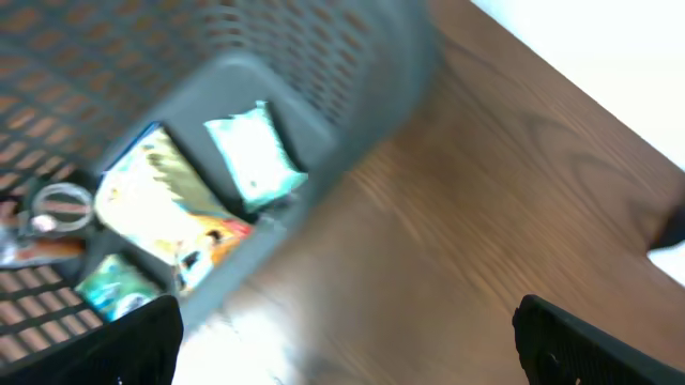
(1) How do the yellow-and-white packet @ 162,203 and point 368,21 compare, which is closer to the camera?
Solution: point 368,21
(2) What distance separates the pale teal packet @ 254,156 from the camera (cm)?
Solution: about 42.2cm
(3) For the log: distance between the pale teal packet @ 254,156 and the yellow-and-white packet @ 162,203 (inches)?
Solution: about 4.5in
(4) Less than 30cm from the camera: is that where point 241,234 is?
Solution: no
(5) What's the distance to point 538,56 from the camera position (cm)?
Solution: about 53.4cm
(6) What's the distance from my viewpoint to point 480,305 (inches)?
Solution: about 18.5in
